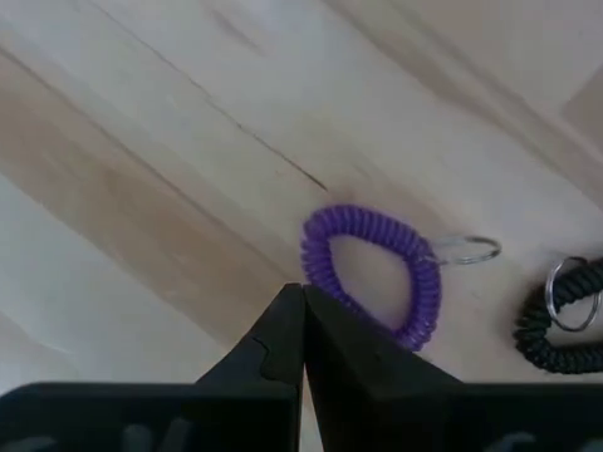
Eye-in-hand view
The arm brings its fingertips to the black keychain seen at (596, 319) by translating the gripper 4.1in to the right, 0.9in down and 0.9in forward.
